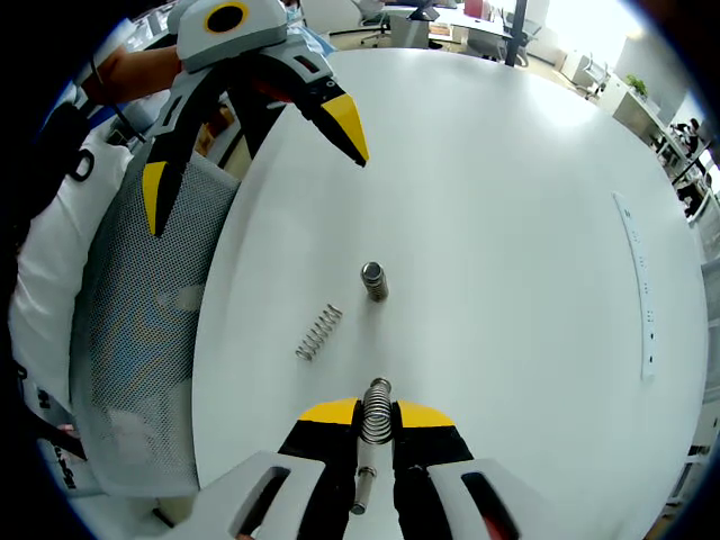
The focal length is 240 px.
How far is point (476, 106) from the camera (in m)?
0.270
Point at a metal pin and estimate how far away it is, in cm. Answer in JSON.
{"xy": [371, 275], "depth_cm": 14.9}
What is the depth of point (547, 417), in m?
0.157
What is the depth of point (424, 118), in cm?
26.4
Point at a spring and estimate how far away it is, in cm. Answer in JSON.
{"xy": [331, 315], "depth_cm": 20.4}
